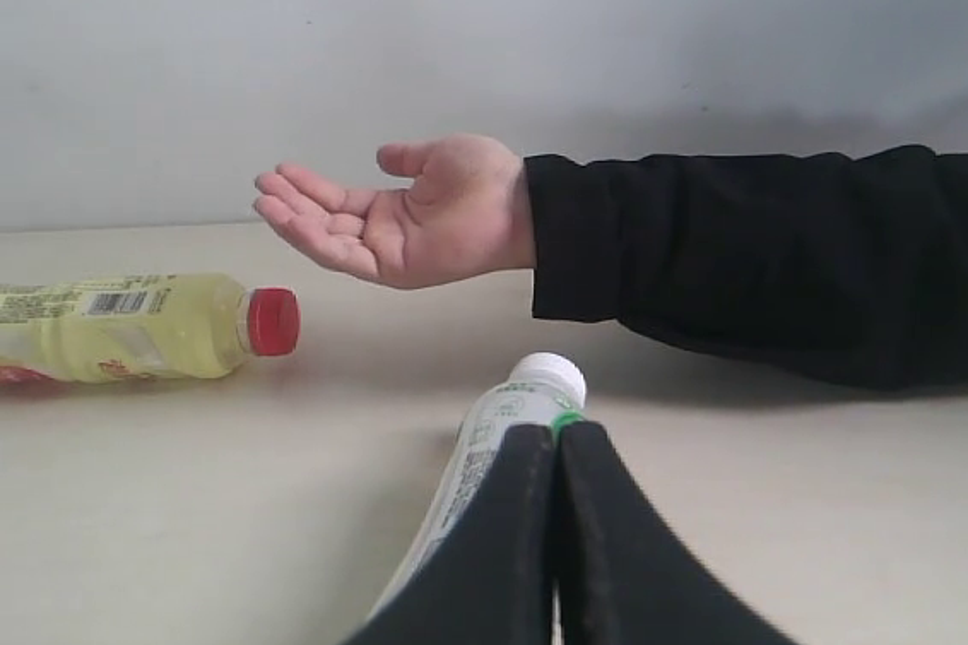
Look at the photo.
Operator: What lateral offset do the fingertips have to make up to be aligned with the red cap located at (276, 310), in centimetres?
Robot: 15.6 centimetres to the left
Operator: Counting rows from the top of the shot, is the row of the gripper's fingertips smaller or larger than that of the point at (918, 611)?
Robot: smaller
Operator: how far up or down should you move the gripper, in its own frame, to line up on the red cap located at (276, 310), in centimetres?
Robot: 13.3 centimetres down
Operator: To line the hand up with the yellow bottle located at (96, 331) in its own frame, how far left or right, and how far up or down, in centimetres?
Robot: 25.0 centimetres to the left, 13.6 centimetres down
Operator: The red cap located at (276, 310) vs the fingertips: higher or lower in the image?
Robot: higher
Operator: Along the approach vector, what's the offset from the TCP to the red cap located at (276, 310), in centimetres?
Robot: 35.4 centimetres
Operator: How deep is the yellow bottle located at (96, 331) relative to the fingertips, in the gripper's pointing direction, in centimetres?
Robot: 33.5 centimetres
